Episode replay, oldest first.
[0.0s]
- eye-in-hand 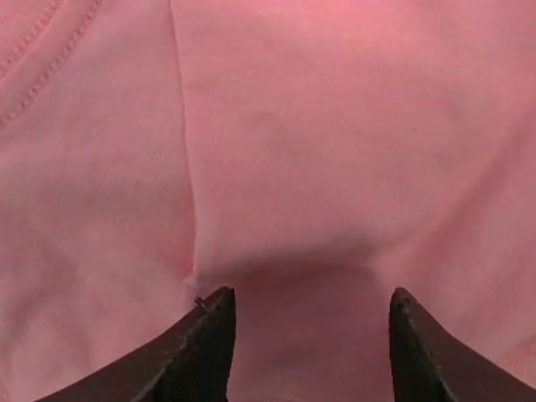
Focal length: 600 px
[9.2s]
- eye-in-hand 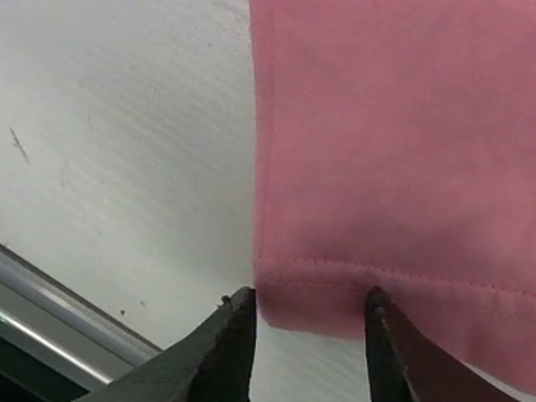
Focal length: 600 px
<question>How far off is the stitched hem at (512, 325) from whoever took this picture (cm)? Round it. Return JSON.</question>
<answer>{"result_cm": 13}</answer>
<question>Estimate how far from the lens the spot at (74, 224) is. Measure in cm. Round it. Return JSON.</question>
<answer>{"result_cm": 17}</answer>
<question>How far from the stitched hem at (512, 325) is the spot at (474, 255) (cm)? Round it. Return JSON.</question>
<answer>{"result_cm": 2}</answer>
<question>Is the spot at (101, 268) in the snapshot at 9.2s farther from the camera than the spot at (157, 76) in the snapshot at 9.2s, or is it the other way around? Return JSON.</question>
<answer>{"result": "spot at (101, 268) in the snapshot at 9.2s"}</answer>
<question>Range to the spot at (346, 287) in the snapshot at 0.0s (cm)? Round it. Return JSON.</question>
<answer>{"result_cm": 16}</answer>
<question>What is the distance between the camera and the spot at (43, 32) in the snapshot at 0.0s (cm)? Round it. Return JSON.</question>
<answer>{"result_cm": 15}</answer>
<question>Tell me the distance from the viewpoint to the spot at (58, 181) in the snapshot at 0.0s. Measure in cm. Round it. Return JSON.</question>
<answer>{"result_cm": 15}</answer>
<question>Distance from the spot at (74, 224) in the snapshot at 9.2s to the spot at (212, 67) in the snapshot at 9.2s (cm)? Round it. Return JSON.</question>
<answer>{"result_cm": 6}</answer>
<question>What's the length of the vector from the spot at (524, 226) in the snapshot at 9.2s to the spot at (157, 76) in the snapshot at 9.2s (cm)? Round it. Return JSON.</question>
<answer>{"result_cm": 9}</answer>
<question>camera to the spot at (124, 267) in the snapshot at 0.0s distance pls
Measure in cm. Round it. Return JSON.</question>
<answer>{"result_cm": 16}</answer>
